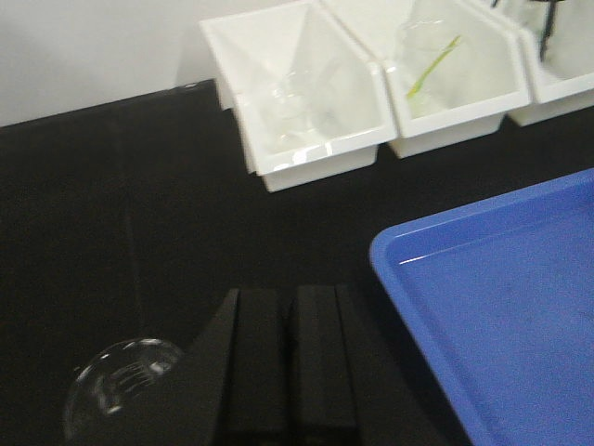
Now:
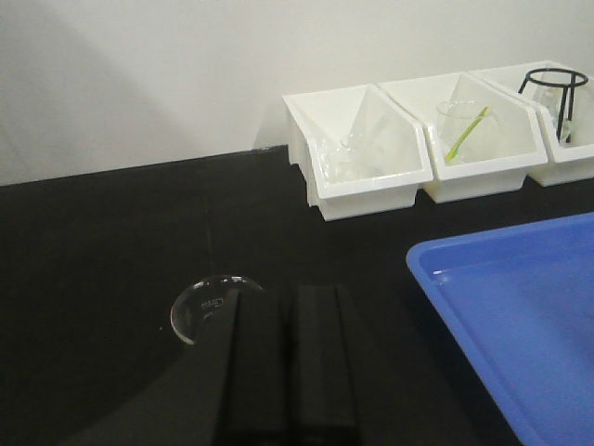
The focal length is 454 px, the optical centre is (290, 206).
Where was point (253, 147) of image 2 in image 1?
[176, 84]
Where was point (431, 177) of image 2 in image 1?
[393, 136]
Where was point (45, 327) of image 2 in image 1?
out of view
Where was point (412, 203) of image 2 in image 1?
[372, 161]
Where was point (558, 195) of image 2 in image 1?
[538, 138]
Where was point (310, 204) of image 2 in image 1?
[250, 170]
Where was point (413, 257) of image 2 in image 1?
[377, 251]
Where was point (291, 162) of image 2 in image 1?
[224, 106]
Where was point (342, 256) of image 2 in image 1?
[292, 244]
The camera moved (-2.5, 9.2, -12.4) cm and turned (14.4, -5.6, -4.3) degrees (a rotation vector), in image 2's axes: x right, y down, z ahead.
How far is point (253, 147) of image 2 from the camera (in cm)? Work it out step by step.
Match in image 1: (176, 84)
Lens distortion: small
Without the rotation = (176, 84) rotated by (-14.4, 5.6, 4.3) degrees = (230, 196)
Disparity in y = 196 - 147 = 49 px
Pixels from centre = 196 - 206 = -10 px
Depth = (focal length * move down - pixels from centre * move ahead) / disparity = (454 * 9.2 - (-10) * (-12.4)) / 49 = (4176.8 - 124) / 49 = 4052.8 / 49 = 82.7 cm
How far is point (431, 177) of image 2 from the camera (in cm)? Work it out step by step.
Match in image 1: (393, 136)
Lens distortion: small
Without the rotation = (393, 136) rotated by (-14.4, 5.6, 4.3) degrees = (441, 260)
Disparity in y = 260 - 177 = 83 px
Pixels from centre = 260 - 206 = 54 px
Depth = (focal length * move down - pixels from centre * move ahead) / disparity = (454 * 9.2 - 54 * (-12.4)) / 83 = (4176.8 - (-669.6)) / 83 = 4846.4 / 83 = 58.4 cm
